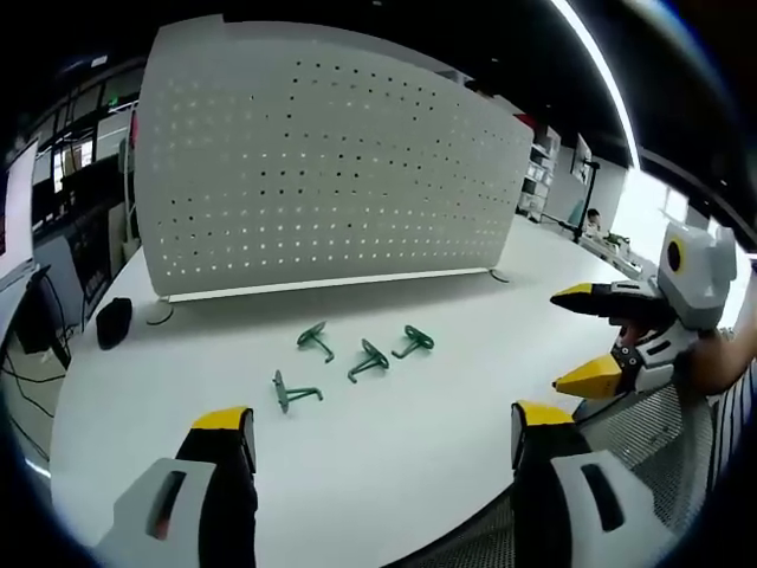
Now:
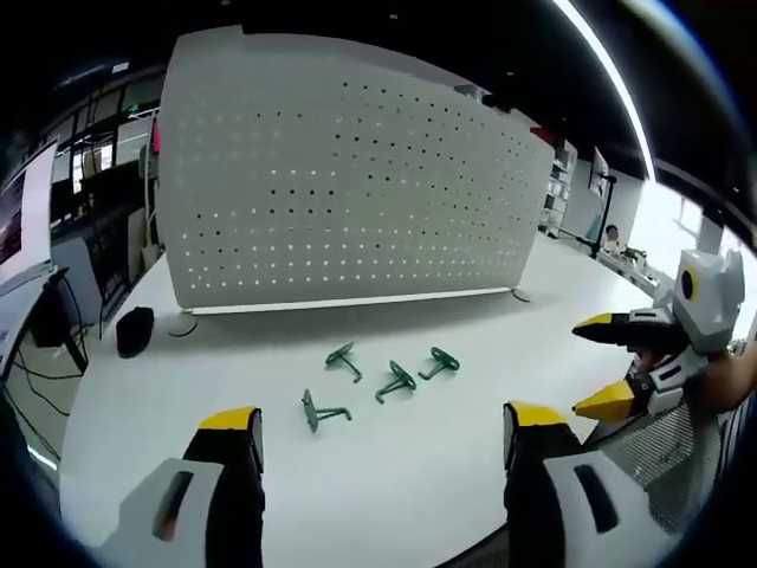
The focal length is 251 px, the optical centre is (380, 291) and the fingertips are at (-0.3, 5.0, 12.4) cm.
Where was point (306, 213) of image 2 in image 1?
[277, 195]
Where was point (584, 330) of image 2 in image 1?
[563, 299]
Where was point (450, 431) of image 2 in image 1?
[425, 410]
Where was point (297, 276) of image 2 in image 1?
[269, 258]
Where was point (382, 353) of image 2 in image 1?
[354, 332]
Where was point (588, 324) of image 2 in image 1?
[567, 293]
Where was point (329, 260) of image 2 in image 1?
[300, 241]
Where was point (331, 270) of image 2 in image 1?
[303, 251]
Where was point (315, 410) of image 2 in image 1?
[286, 390]
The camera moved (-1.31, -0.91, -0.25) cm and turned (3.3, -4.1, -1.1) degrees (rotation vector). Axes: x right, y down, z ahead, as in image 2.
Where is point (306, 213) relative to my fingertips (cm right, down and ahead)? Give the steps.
Match in image 1: (277, 195)
Lens distortion: too large to triangulate
Depth ≈ 31.3 cm
Right of the camera ≈ -9.8 cm
Down from the camera ≈ -10.4 cm
Offset = (right, down, depth) − fingertips = (-9.8, -10.4, 31.3) − (-0.3, 5.0, 12.4) = (-9.5, -15.4, 18.9) cm
Would the fingertips close on that exact spot? no
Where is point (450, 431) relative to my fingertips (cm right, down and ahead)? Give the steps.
Match in image 1: (425, 410)
Lens distortion: too large to triangulate
Depth ≈ 22.5 cm
Right of the camera ≈ 7.2 cm
Down from the camera ≈ 14.5 cm
Offset = (right, down, depth) − fingertips = (7.2, 14.5, 22.5) − (-0.3, 5.0, 12.4) = (7.5, 9.5, 10.1) cm
Would the fingertips close on that exact spot? no
